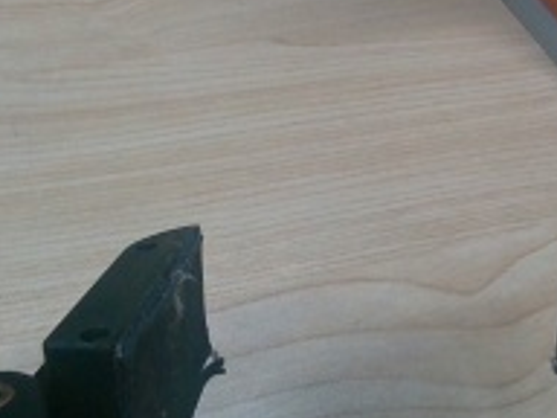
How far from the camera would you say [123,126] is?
191 mm

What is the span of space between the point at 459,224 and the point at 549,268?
0.025 meters

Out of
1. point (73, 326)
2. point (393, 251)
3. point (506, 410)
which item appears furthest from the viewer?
point (393, 251)

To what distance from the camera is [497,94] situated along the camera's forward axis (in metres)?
0.199

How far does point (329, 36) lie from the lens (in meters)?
0.219

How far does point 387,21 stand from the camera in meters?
0.225

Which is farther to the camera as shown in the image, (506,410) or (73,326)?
(506,410)

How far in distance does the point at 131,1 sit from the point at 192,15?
2.3cm

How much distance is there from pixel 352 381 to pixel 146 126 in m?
0.099

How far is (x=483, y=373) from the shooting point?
0.137 meters

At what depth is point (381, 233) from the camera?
16.3 centimetres

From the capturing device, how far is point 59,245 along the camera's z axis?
163 millimetres

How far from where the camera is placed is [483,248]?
16.0 centimetres

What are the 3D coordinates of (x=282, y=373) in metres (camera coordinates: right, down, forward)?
(0.001, 0.037, 0.138)

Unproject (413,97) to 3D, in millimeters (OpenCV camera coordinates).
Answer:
(43, -35, 198)

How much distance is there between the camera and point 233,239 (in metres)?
0.163

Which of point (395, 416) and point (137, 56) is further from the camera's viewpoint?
point (137, 56)

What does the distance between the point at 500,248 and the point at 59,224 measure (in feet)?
0.375

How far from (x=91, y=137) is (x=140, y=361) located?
12.6 cm

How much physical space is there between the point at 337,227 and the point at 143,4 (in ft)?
0.392

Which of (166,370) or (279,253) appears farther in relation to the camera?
(279,253)

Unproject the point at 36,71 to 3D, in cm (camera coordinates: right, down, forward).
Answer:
(-7.6, -4.3, 20.8)

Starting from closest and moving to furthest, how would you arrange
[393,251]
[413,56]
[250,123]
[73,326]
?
[73,326] < [393,251] < [250,123] < [413,56]
